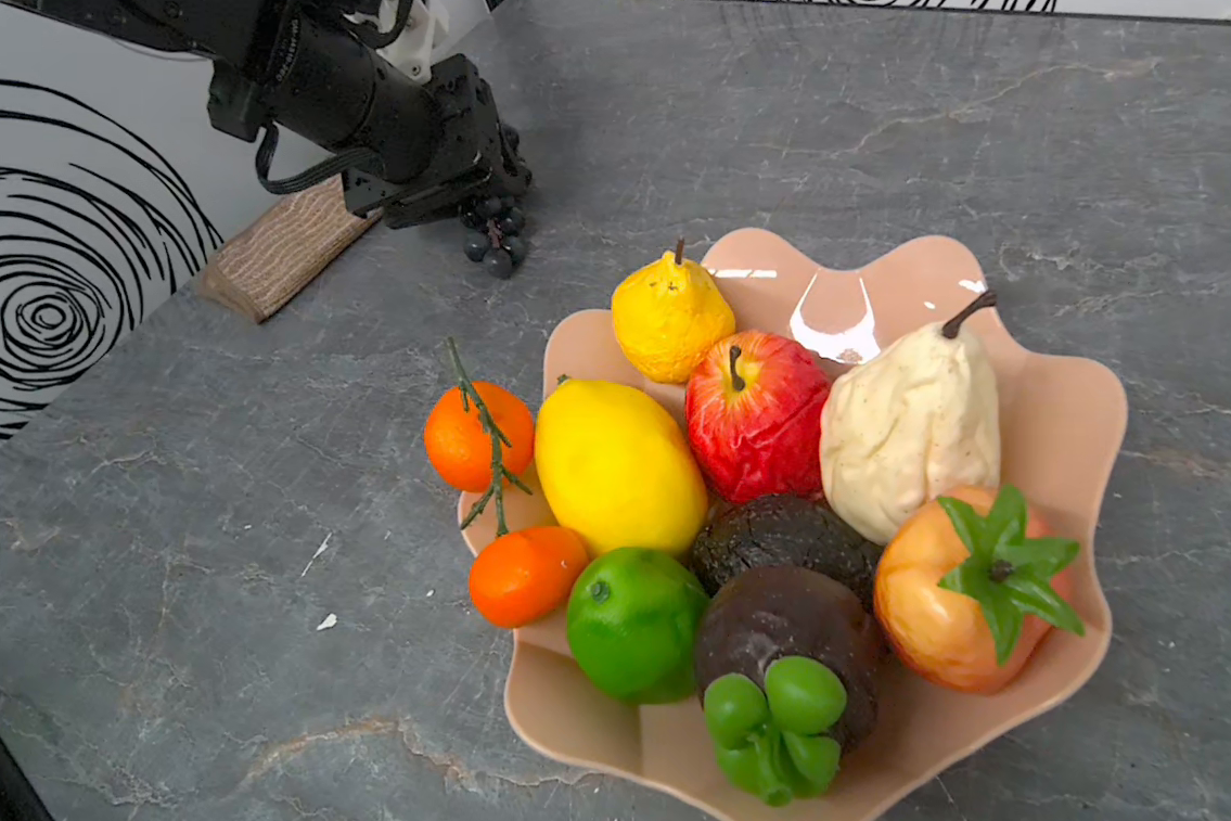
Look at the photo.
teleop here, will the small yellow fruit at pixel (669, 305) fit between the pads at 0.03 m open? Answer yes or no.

no

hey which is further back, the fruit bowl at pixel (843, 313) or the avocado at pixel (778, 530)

The fruit bowl is the farther one.

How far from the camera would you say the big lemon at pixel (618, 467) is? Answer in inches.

It's about 11.0 in away.

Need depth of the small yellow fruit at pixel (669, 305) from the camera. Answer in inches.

Looks like 12.2 in.

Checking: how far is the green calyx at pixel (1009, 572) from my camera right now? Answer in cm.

About 19.5 cm.

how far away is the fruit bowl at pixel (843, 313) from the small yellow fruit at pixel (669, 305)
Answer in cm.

The distance is about 9.1 cm.

